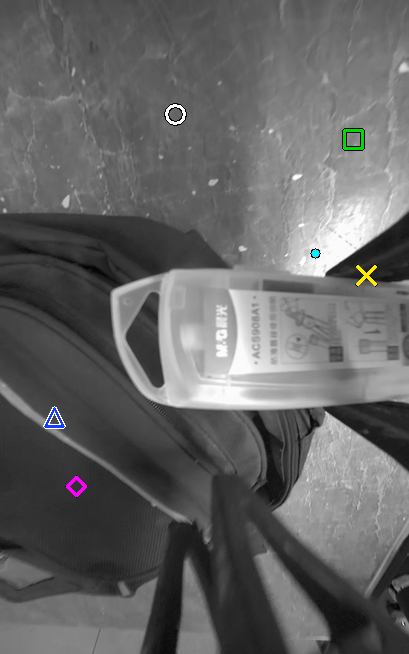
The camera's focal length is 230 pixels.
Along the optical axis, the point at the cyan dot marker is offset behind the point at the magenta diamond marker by 3.0 cm.
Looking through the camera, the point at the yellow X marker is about 6.9 cm away.
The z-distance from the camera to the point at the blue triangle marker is 12.1 cm.
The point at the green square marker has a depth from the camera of 15.8 cm.
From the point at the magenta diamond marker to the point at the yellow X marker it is 19.4 cm.
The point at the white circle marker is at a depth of 15.5 cm.
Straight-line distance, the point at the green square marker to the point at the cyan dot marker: 7.5 cm.
